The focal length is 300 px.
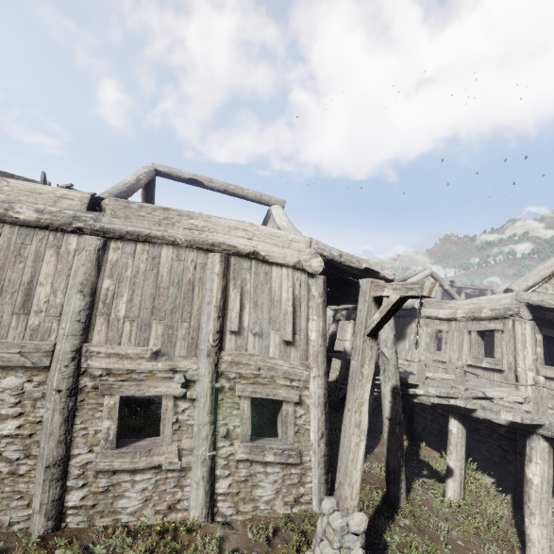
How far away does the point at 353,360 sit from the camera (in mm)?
4894

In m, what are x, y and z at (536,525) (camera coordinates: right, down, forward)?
(4.91, 4.70, 5.45)

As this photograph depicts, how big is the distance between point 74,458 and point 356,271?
676 cm

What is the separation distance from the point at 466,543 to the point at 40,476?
8.13 metres

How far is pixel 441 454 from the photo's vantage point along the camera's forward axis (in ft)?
35.1

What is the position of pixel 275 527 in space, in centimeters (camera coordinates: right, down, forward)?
(-3, 481, 570)

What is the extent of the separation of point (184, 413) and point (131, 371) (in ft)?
4.24

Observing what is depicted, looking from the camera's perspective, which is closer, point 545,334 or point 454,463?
point 454,463

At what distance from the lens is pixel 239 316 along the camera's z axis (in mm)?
6524

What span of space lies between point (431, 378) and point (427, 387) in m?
1.16

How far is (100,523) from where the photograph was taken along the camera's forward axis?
520cm

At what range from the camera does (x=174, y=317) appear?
6150 mm

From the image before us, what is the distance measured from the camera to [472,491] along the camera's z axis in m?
8.19

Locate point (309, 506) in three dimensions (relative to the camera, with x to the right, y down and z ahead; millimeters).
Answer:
(688, 4863, 6273)

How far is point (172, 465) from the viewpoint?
5.57 meters

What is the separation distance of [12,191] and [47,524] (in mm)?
5720

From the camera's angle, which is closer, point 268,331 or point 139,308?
point 139,308

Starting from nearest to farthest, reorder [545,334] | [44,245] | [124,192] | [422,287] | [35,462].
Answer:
[422,287]
[35,462]
[44,245]
[124,192]
[545,334]

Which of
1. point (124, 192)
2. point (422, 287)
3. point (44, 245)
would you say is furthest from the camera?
point (124, 192)

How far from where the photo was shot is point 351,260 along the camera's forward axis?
741 cm

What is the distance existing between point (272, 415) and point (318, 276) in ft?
14.9

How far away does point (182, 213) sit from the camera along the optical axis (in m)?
6.53

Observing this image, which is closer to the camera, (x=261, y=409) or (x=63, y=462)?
(x=63, y=462)
